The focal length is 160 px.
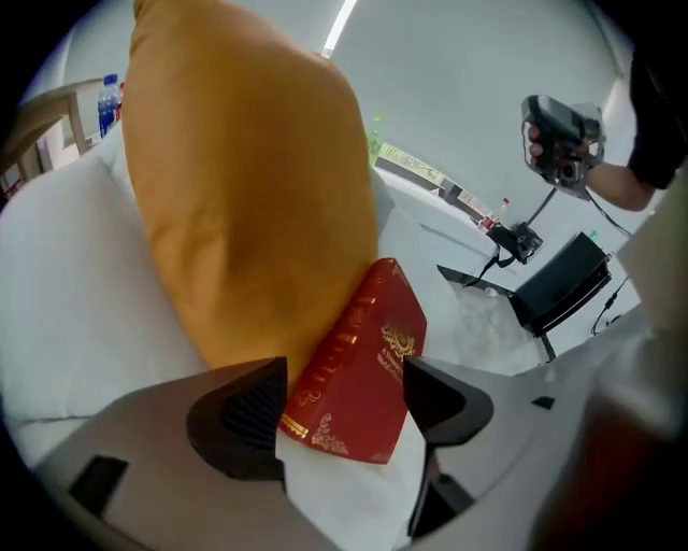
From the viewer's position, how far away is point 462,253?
2.877 ft

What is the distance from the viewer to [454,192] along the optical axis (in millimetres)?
858

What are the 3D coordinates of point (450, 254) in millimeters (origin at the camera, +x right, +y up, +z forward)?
(643, 139, 898)

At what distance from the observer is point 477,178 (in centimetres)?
67.5

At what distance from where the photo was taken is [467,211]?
36.87 inches

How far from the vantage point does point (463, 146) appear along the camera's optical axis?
0.56 metres

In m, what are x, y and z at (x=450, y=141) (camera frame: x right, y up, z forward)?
(0.488, 0.634, 0.550)

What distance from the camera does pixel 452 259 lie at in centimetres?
94.3

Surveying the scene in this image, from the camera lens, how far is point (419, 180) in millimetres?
913

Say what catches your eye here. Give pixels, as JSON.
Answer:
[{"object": "book", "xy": [366, 367]}, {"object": "black case", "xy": [559, 281]}]

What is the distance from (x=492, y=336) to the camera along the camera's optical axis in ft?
2.85
